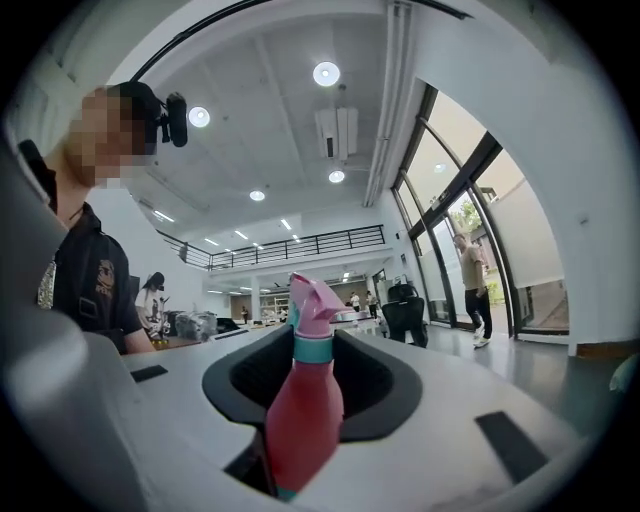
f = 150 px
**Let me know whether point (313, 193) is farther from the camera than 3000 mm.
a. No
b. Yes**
b

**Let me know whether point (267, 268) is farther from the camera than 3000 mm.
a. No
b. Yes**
b

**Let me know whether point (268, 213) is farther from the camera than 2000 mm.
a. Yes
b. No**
a

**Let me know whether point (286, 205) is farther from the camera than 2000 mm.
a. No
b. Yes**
b

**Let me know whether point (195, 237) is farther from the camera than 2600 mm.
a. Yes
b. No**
a

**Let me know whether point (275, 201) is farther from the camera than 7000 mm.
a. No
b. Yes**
a

